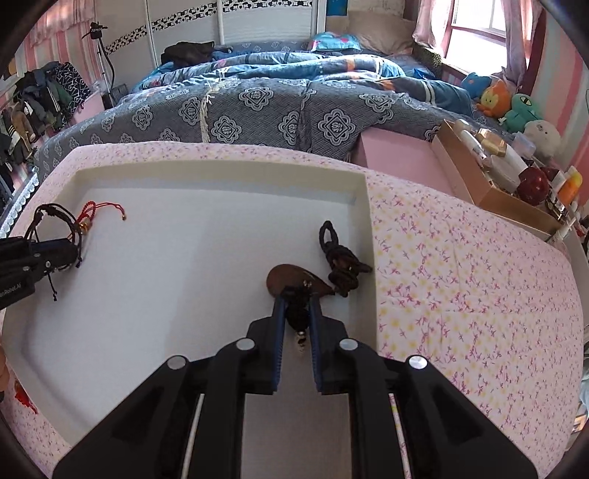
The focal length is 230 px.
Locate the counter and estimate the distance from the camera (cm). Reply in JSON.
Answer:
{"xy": [460, 280], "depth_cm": 14.6}

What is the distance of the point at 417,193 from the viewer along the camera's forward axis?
0.196 m

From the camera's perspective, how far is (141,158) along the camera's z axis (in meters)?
0.227

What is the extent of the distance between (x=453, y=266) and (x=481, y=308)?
0.149ft

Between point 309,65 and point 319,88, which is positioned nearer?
point 319,88

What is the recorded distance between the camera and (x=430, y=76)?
1.077 m

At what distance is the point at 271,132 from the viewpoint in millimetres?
504

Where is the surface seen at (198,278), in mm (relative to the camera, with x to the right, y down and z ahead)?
(-65, 24, 143)

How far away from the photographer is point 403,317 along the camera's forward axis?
5.20 inches

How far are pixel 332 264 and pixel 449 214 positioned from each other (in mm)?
140

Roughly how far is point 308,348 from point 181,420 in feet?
0.288

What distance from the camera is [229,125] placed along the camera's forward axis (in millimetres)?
494

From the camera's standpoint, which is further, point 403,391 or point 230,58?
point 230,58

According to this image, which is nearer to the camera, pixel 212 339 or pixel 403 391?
pixel 403 391

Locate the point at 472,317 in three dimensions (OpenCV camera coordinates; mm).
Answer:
(137, 58, 128)

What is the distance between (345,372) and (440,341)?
0.336 ft

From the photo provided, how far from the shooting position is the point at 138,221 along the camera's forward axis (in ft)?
0.553

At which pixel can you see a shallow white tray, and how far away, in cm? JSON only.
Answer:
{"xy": [221, 173], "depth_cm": 17.5}

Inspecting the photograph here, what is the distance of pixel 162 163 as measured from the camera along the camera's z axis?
6.67 inches
